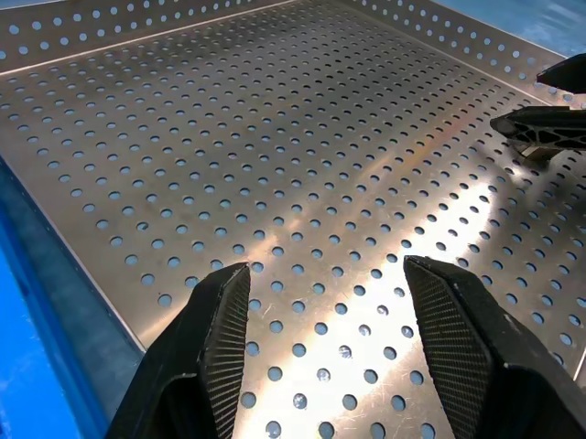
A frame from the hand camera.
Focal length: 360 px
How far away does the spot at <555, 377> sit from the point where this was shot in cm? It's roughly 5.9cm from the lens.
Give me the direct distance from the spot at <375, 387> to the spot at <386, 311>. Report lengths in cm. It comes to 4.2cm.
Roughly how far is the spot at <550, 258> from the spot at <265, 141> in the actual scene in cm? I'd say 21.8cm.
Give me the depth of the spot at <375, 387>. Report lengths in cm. Depth: 17.6cm.
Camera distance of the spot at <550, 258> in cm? Around 24.4cm.
